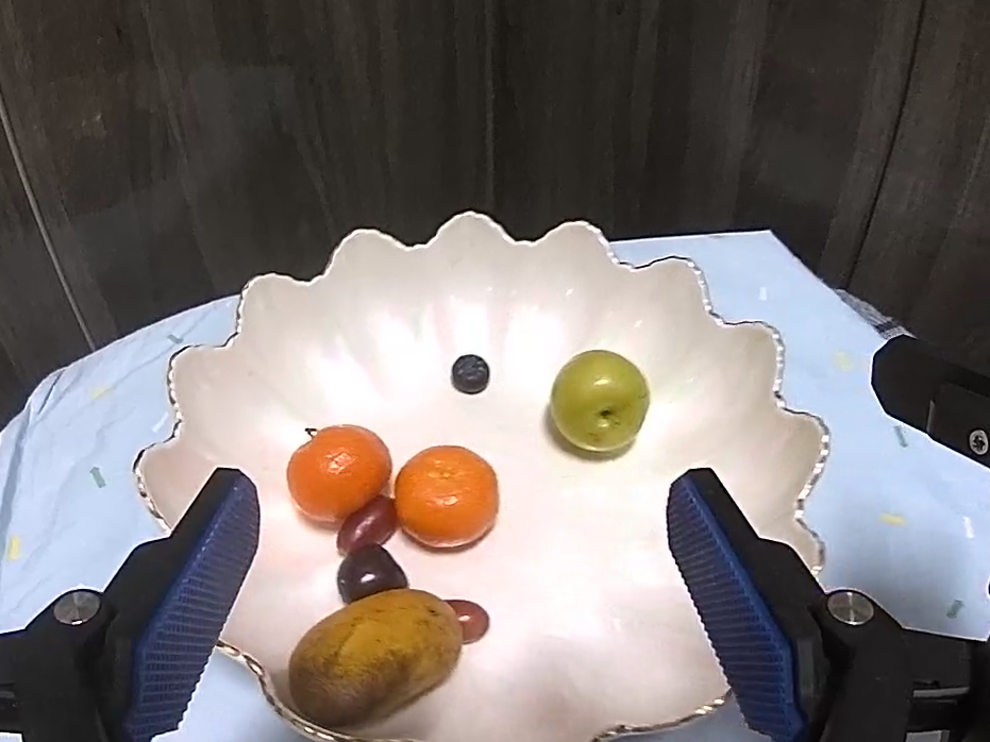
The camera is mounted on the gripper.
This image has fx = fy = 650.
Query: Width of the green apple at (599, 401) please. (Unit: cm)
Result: 4.6 cm
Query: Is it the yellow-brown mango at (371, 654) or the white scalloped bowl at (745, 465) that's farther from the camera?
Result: the white scalloped bowl
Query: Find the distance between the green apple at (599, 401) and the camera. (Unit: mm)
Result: 291 mm
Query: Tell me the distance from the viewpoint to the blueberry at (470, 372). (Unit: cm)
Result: 34.4 cm
